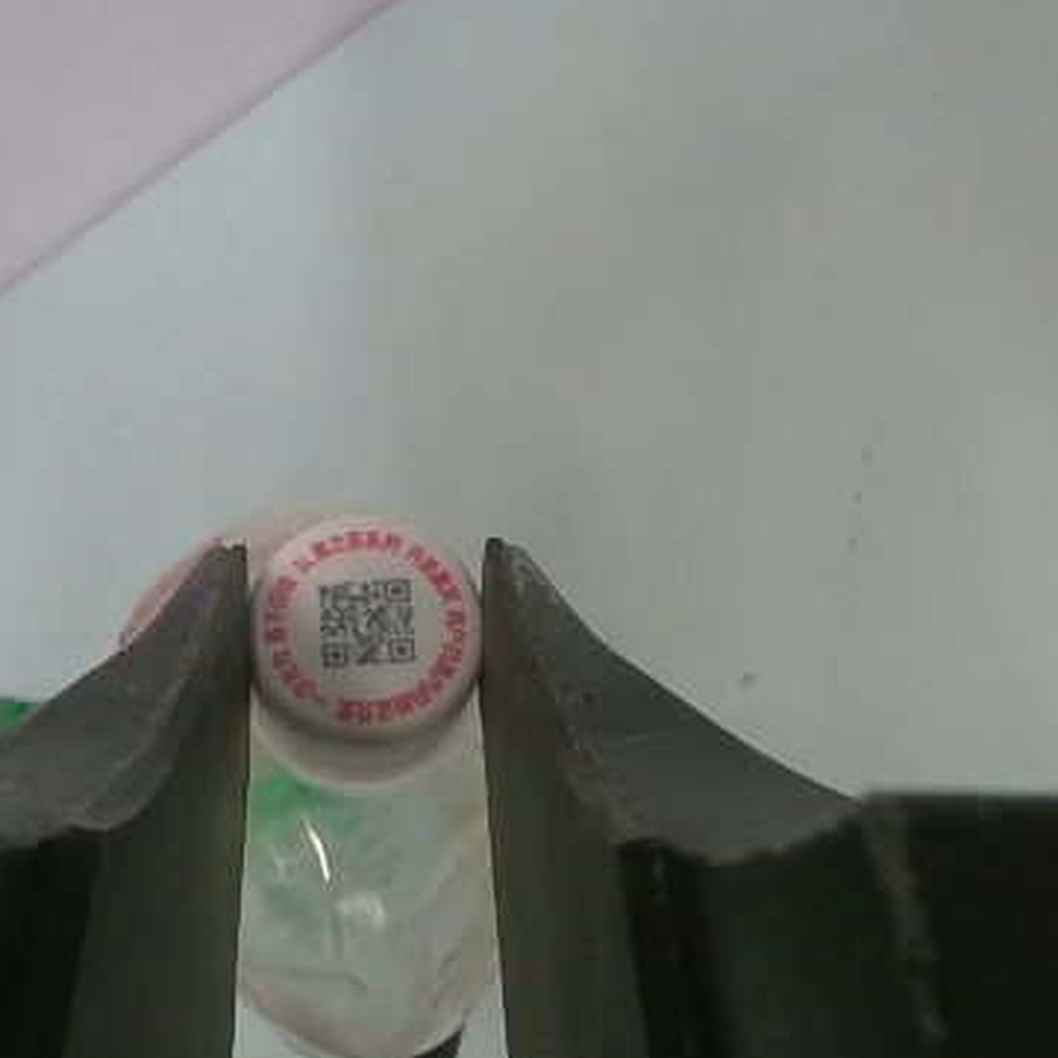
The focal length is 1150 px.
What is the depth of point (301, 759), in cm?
13.4
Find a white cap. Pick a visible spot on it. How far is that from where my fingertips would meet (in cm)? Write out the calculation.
Where the fingertips would meet: pixel (370, 580), depth ≈ 14.9 cm
White cap: pixel (362, 606), depth ≈ 13.7 cm
Ahead = object depth - fingertip depth = 13.7 - 14.9 = -1.2 cm
Right of the fingertips ≈ -0.1 cm
Down from the fingertips ≈ 0.2 cm
Total distance = sqrt(ahead^2 + right^2 + down^2) = sqrt((-1.2)^2 + (-0.1)^2 + 0.2^2) = 1.2 cm
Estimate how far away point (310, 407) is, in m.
0.599
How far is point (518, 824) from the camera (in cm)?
11.3
